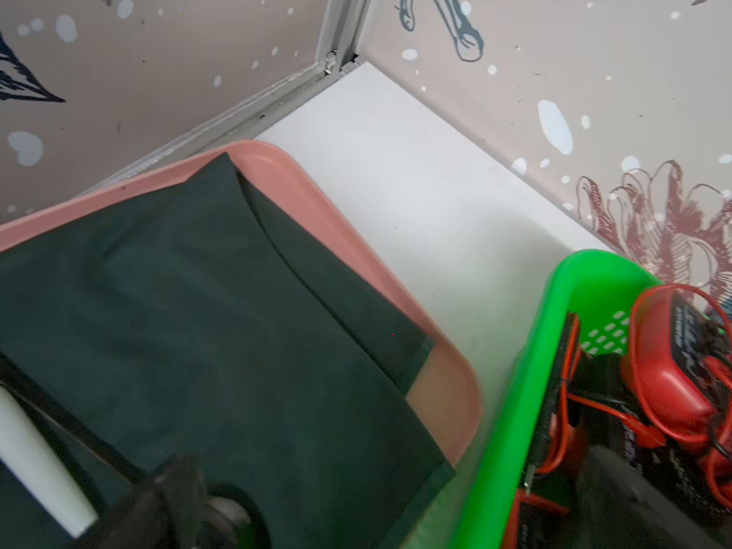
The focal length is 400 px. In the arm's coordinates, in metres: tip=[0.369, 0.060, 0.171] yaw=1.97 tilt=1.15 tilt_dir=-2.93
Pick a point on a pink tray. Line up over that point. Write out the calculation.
Pink tray: at (445, 396)
Going straight down, the gripper lands at: (280, 521)
Offset right in the picture ≈ 0.102 m
Offset up in the picture ≈ 0.071 m
Picture right, in the arm's axes = (cos(yaw), sin(yaw)) = (cos(1.97), sin(1.97)) = (-0.389, 0.921)
Picture up, in the arm's axes = (-sin(yaw), cos(yaw)) = (-0.921, -0.389)
Move = offset right × picture right + offset up × picture up = 0.102 × (-0.389, 0.921) + 0.071 × (-0.921, -0.389) = (-0.105, 0.066) m
Target = tip + move = (0.369, 0.060) + (-0.105, 0.066) = (0.264, 0.126) m
Length of the move = √((-0.105)² + 0.066²) = 0.124 m
Already lined up (within 0.02 m)? 0.124 ≥ 0.02, so no
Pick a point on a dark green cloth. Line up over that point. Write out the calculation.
Dark green cloth: at (185, 318)
Going straight down, the gripper lands at: (280, 521)
Offset right in the picture ≈ -0.071 m
Offset up in the picture ≈ 0.092 m
Picture right, in the arm's axes = (cos(yaw), sin(yaw)) = (cos(1.97), sin(1.97)) = (-0.389, 0.921)
Picture up, in the arm's axes = (-sin(yaw), cos(yaw)) = (-0.921, -0.389)
Move = offset right × picture right + offset up × picture up = -0.071 × (-0.389, 0.921) + 0.092 × (-0.921, -0.389) = (-0.057, -0.101) m
Target = tip + move = (0.369, 0.060) + (-0.057, -0.101) = (0.312, -0.041) m
Length of the move = √((-0.057)² + (-0.101)²) = 0.116 m
Already lined up (within 0.02 m)? 0.116 ≥ 0.02, so no
